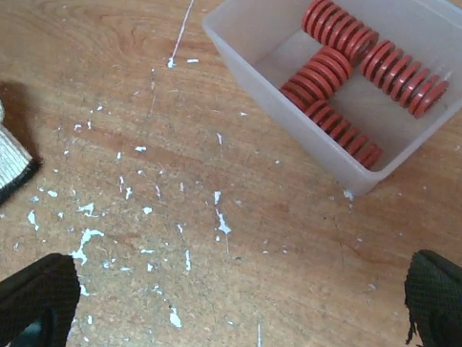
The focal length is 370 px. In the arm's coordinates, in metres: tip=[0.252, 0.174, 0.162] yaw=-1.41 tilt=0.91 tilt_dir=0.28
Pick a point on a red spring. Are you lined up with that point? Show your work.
Red spring: at (331, 121)
Where the gripper would land if it went straight down: (281, 294)
Error right in the image ≈ 0.038 m
Error up in the image ≈ 0.099 m
Image right, in the arm's axes = (cos(yaw), sin(yaw)) = (cos(-1.41), sin(-1.41)) = (0.160, -0.987)
Image up, in the arm's axes = (-sin(yaw), cos(yaw)) = (0.987, 0.160)
Move = error right × image right + error up × image up = 0.038 × (0.160, -0.987) + 0.099 × (0.987, 0.160) = (0.104, -0.022) m
New position = tip + move = (0.252, 0.174) + (0.104, -0.022) = (0.356, 0.152) m
Distance to move = √(0.104² + (-0.022)²) = 0.106 m
Lined up (within 0.02 m)? 0.106 ≥ 0.02, so no
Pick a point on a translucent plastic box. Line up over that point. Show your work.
Translucent plastic box: at (257, 35)
Where the gripper would land if it went straight down: (281, 294)
Error right in the image ≈ -0.008 m
Error up in the image ≈ 0.175 m
Image right, in the arm's axes = (cos(yaw), sin(yaw)) = (cos(-1.41), sin(-1.41)) = (0.160, -0.987)
Image up, in the arm's axes = (-sin(yaw), cos(yaw)) = (0.987, 0.160)
Move = error right × image right + error up × image up = -0.008 × (0.160, -0.987) + 0.175 × (0.987, 0.160) = (0.171, 0.036) m
New position = tip + move = (0.252, 0.174) + (0.171, 0.036) = (0.423, 0.210) m
Distance to move = √(0.171² + 0.036²) = 0.175 m
Already lined up (within 0.02 m)? 0.175 ≥ 0.02, so no
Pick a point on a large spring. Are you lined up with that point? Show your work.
Large spring: at (327, 71)
Where the gripper would land if it went straight down: (281, 294)
Error right in the image ≈ 0.040 m
Error up in the image ≈ 0.137 m
Image right, in the arm's axes = (cos(yaw), sin(yaw)) = (cos(-1.41), sin(-1.41)) = (0.160, -0.987)
Image up, in the arm's axes = (-sin(yaw), cos(yaw)) = (0.987, 0.160)
Move = error right × image right + error up × image up = 0.040 × (0.160, -0.987) + 0.137 × (0.987, 0.160) = (0.142, -0.018) m
New position = tip + move = (0.252, 0.174) + (0.142, -0.018) = (0.394, 0.156) m
Distance to move = √(0.142² + (-0.018)²) = 0.143 m
Lined up (within 0.02 m)? 0.143 ≥ 0.02, so no
